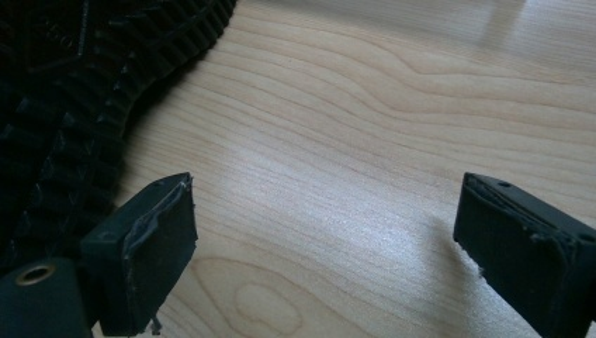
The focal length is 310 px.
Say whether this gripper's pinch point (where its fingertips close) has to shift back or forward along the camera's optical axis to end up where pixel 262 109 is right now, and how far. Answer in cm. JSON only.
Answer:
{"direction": "forward", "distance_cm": 3.3}

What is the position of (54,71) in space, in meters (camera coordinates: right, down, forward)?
(-0.082, -0.033, 0.102)

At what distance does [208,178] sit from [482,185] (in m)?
0.101

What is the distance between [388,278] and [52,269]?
9.2cm

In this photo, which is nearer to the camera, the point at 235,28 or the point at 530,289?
the point at 530,289

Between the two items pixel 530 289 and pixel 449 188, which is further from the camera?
pixel 449 188

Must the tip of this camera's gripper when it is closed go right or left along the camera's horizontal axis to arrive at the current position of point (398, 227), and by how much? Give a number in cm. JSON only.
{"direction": "right", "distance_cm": 2.8}

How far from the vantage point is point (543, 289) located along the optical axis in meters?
0.063

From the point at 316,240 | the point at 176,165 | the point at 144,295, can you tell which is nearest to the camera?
the point at 144,295

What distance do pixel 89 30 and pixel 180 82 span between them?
0.053 meters

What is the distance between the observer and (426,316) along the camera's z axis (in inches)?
3.84

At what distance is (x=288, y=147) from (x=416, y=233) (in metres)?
0.062

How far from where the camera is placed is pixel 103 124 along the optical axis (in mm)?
119

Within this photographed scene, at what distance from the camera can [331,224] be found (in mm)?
115

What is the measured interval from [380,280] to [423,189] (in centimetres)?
3.9

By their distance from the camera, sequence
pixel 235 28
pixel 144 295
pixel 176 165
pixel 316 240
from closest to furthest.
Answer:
1. pixel 144 295
2. pixel 316 240
3. pixel 176 165
4. pixel 235 28

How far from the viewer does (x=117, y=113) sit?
0.412 feet

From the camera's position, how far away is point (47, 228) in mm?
99

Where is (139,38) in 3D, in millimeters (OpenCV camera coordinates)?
(-66, -55, 128)

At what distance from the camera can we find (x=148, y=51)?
13.3 centimetres

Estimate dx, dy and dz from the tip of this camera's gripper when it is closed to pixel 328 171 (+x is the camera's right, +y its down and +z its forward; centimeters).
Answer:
(0.4, -0.8, 1.3)

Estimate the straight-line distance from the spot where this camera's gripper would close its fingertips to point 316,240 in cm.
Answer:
1.8

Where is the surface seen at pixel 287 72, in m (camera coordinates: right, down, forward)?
(-0.005, -0.049, 0.154)

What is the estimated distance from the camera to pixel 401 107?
135 mm

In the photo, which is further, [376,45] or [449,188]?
[376,45]

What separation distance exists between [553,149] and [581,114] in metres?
0.022

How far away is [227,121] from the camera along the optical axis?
145mm
